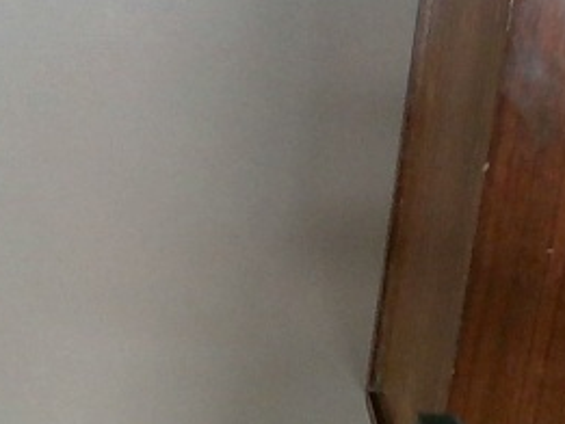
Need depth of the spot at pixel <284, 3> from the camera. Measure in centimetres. 58.1
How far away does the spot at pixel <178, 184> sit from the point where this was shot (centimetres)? 61.5
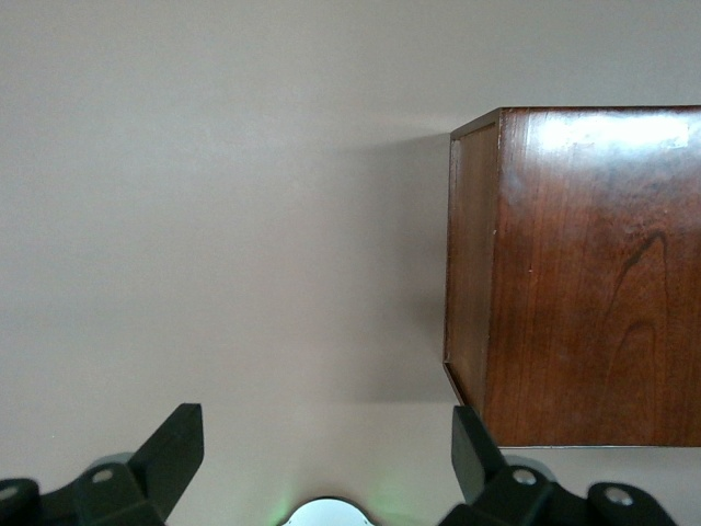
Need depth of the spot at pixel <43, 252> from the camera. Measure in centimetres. 62.2
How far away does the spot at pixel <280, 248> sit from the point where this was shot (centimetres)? 61.8
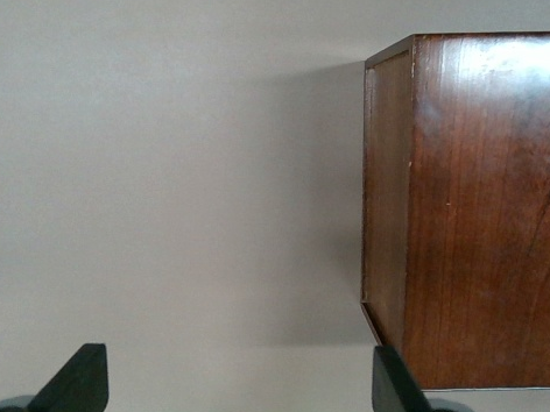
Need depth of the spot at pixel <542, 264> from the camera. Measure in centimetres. 42.9
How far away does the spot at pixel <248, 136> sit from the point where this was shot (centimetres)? 61.1
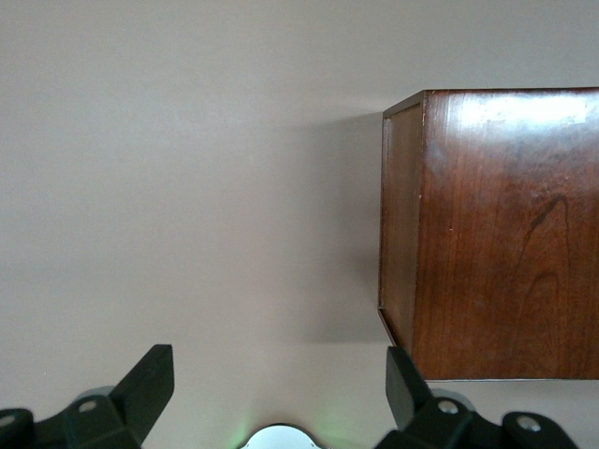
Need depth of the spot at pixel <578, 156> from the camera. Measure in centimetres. 39.0
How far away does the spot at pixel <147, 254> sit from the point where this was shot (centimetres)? 63.4
